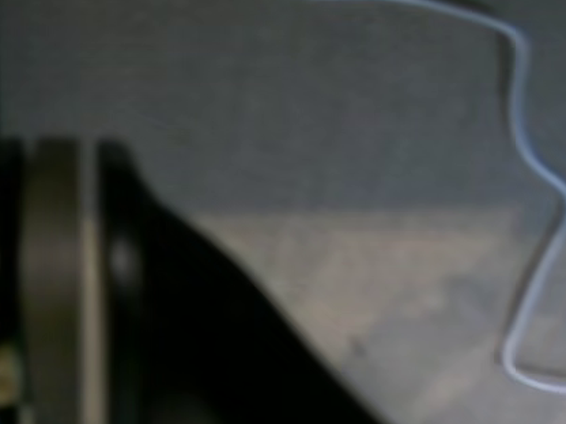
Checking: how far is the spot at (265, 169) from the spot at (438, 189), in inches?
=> I get 5.7 inches.
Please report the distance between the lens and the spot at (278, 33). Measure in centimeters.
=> Roughly 55.5 centimeters.
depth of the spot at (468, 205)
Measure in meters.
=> Approximately 0.669 meters.
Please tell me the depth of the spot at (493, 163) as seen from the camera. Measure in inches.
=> 25.8 inches, roughly.
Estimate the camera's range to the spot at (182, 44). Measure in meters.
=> Looks like 0.539 meters.
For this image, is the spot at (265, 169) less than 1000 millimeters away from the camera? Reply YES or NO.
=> YES.
